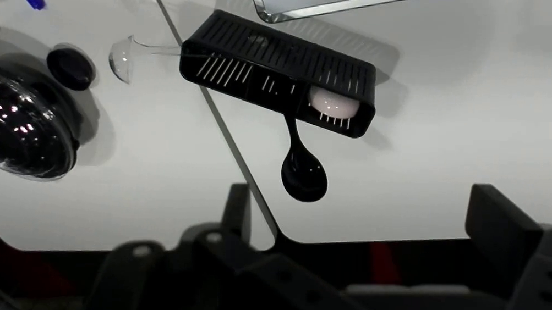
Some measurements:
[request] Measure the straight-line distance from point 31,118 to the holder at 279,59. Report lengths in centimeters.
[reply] 44.3 cm
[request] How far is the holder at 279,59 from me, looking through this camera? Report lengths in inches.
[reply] 20.7 in
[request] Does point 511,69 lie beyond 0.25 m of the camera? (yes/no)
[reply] yes
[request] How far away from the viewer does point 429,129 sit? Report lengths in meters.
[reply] 0.640 m
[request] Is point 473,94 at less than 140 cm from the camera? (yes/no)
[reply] yes
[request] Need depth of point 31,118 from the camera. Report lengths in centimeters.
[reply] 67.9 cm
